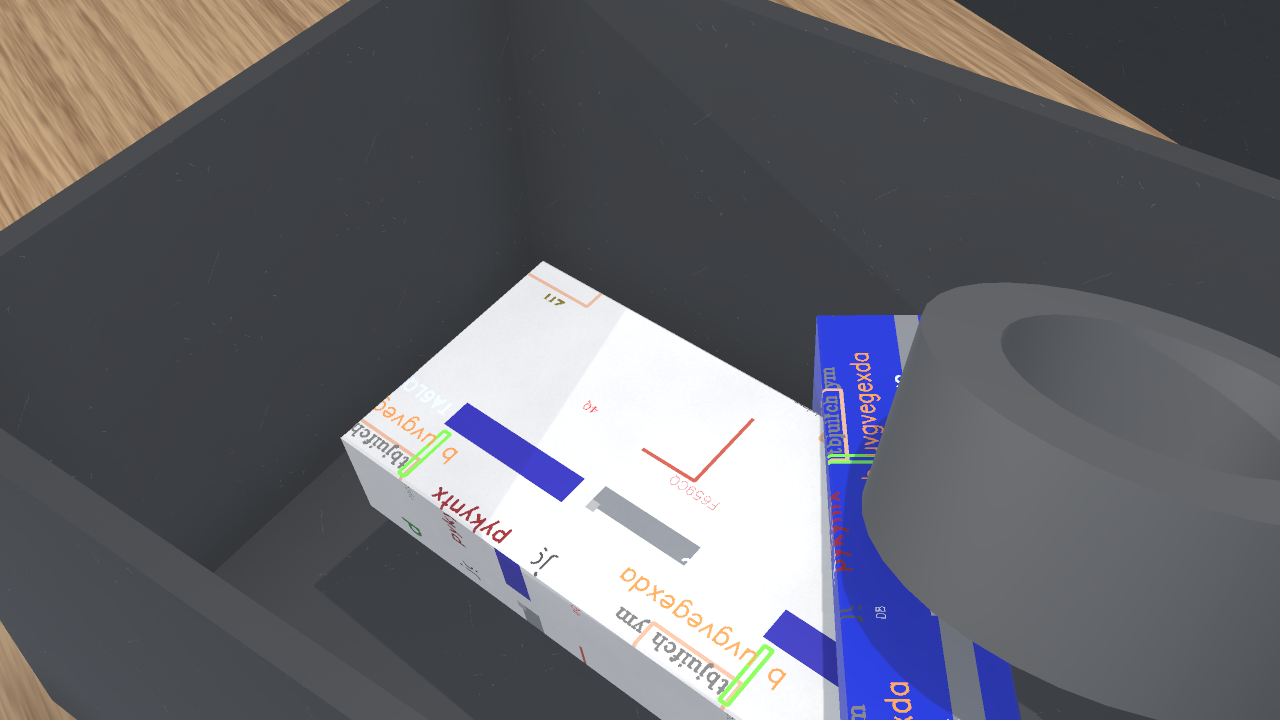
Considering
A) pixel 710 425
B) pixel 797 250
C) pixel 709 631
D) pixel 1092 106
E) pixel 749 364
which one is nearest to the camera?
pixel 709 631

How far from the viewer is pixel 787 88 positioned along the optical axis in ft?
1.451

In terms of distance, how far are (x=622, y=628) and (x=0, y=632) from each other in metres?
0.254

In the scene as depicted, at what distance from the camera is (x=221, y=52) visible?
2.367 feet

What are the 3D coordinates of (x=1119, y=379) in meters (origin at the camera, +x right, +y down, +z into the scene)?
(0.121, 0.005, 0.349)

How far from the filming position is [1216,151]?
84.36 inches

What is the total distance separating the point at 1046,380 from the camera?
347 millimetres

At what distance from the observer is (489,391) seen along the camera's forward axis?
41.0 centimetres

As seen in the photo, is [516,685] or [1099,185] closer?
[1099,185]

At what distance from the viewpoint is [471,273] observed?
1.808 feet

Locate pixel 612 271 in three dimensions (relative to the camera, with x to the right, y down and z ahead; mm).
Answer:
(-11, -36, 559)

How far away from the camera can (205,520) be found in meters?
0.475

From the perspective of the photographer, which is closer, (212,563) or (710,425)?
(710,425)

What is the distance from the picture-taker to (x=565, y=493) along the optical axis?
1.255ft

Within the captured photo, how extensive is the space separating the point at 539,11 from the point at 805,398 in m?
0.177

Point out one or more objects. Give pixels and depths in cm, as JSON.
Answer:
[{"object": "box", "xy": [621, 500], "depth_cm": 37.9}]

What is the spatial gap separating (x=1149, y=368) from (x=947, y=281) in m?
0.114

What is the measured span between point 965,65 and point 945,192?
0.295 metres
